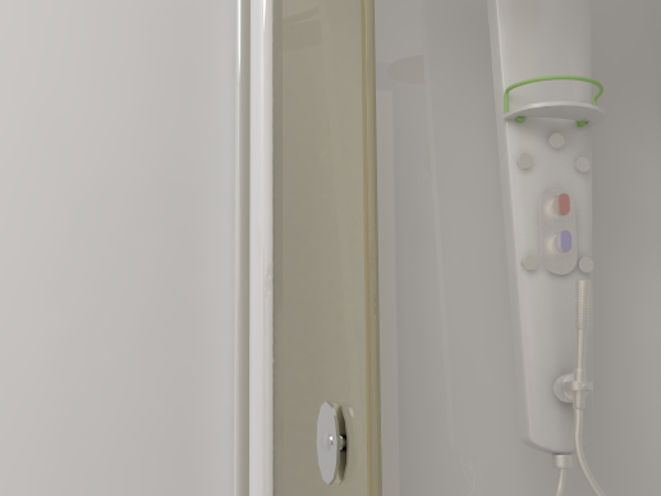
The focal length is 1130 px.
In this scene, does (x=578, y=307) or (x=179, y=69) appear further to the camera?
(x=179, y=69)

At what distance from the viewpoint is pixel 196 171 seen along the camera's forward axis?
6.81 ft

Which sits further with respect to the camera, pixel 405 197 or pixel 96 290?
pixel 405 197

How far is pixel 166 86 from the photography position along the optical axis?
2.09 meters

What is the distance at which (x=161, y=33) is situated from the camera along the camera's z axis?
211 centimetres

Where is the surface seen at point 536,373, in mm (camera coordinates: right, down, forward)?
(347, 214, 1949)

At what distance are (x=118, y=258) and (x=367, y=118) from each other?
660 millimetres

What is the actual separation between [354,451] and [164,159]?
2.63ft

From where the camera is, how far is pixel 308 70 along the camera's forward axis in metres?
1.65

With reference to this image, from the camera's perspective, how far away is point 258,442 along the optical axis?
1635 mm

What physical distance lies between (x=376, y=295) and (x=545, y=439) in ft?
1.94

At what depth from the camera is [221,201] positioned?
2077 mm

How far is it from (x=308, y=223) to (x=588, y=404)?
26.1 inches

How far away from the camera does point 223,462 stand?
6.49 ft

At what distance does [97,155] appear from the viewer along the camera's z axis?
2.03 m

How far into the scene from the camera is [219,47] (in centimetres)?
214

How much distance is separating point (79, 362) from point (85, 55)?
1.85 ft

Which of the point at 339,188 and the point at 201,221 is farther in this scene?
the point at 201,221

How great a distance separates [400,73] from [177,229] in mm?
532

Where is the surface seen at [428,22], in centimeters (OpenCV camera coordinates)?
(19, -44, 224)

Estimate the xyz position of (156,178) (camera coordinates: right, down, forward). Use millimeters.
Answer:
(-316, -127, 2052)

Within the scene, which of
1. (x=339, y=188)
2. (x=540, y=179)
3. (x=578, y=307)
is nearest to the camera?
(x=339, y=188)

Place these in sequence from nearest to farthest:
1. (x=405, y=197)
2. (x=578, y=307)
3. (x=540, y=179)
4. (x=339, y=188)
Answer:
1. (x=339, y=188)
2. (x=578, y=307)
3. (x=540, y=179)
4. (x=405, y=197)
